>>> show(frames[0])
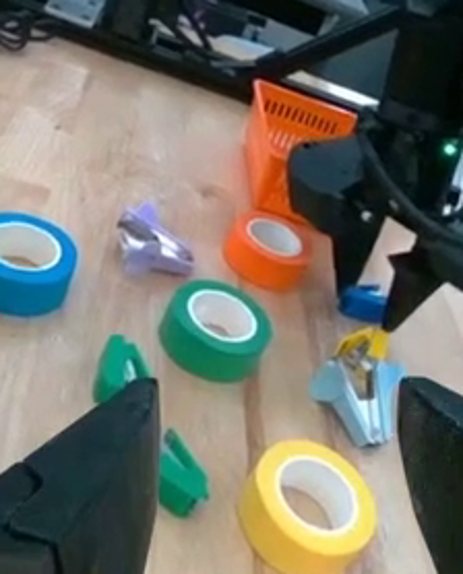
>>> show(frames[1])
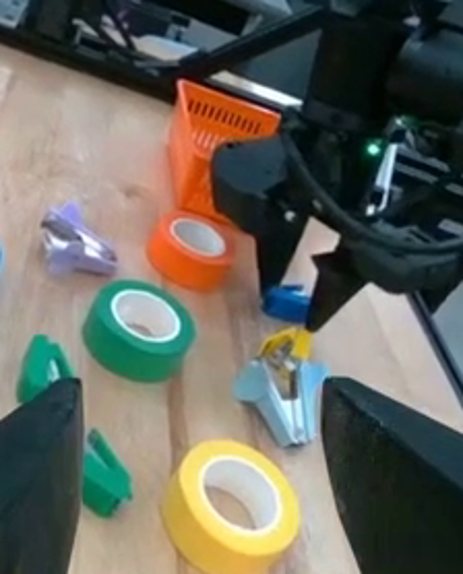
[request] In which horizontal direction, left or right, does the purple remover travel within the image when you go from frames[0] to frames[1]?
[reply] left
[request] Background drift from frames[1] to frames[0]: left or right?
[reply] right
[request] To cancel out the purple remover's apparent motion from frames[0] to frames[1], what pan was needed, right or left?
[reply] left
